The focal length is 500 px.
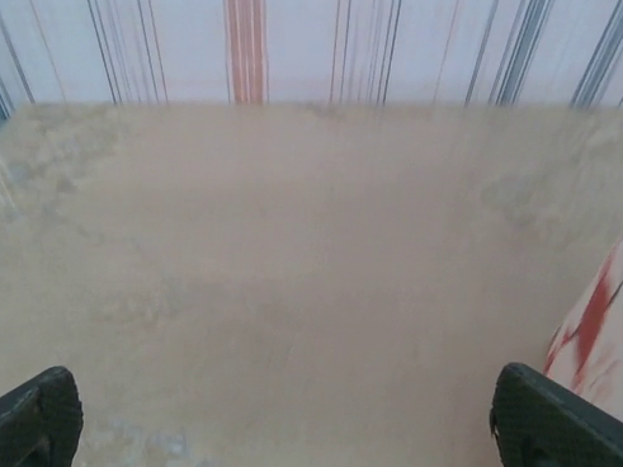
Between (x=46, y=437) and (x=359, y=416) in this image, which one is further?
(x=359, y=416)

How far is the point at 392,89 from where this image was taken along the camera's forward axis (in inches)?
20.14

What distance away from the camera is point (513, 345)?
0.331 metres

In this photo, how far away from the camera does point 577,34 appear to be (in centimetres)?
47.8

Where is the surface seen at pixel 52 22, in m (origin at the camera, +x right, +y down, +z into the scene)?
(-0.243, -0.198, 0.441)

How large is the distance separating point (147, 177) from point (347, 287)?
20.4cm

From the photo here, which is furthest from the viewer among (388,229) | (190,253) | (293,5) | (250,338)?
(293,5)

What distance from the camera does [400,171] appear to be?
1.463 feet

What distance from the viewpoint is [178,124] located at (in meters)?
0.482

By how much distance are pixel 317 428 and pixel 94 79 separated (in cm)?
40.3

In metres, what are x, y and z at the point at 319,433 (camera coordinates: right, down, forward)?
(0.004, 0.114, 0.286)

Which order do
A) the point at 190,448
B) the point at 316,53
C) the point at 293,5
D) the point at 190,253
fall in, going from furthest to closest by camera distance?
the point at 316,53 → the point at 293,5 → the point at 190,253 → the point at 190,448

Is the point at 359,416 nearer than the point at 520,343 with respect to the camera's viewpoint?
Yes

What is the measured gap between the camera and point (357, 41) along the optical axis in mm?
473

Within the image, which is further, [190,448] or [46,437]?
[190,448]

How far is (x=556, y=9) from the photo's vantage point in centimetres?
46.0

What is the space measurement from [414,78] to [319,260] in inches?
9.51

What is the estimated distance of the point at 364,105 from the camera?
1.695 feet

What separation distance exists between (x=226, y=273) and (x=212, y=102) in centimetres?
22.9

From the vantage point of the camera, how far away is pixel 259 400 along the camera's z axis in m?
0.297

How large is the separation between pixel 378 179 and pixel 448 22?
0.167 meters

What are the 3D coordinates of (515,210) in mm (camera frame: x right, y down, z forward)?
(169, -20, 420)

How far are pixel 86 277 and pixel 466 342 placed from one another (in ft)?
0.879
